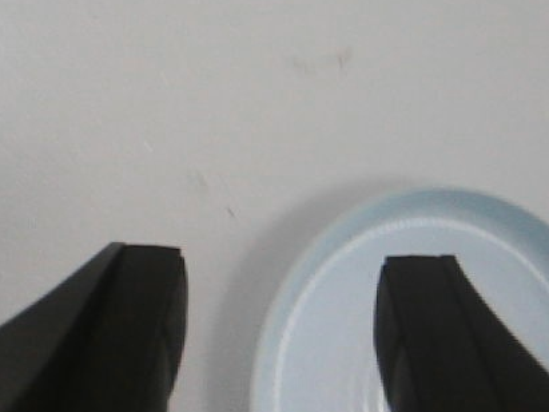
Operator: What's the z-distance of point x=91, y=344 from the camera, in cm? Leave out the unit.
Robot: 9.2
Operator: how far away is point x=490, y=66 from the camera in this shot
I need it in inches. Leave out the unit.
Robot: 13.5
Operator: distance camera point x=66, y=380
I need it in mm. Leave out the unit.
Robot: 85
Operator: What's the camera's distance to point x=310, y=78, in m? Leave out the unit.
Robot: 0.321
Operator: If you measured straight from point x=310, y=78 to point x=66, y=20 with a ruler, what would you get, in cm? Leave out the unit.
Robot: 11.8
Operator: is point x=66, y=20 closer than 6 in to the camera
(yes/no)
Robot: no
